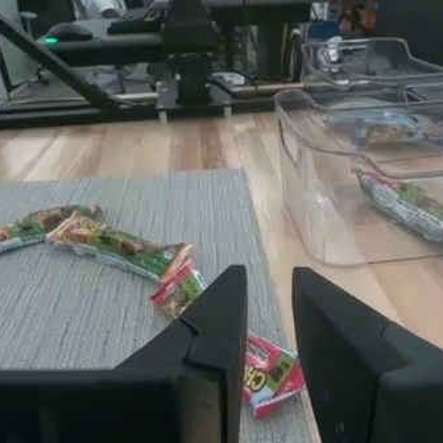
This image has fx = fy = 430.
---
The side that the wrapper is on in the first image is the left.
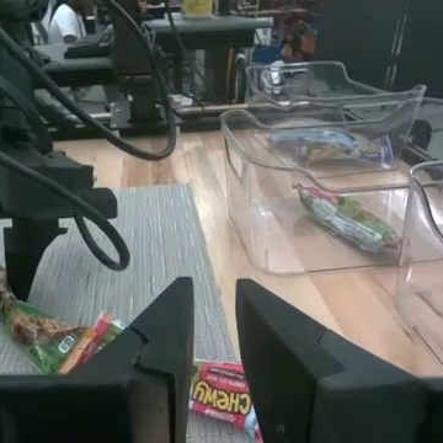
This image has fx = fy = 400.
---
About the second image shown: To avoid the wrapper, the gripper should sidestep left.
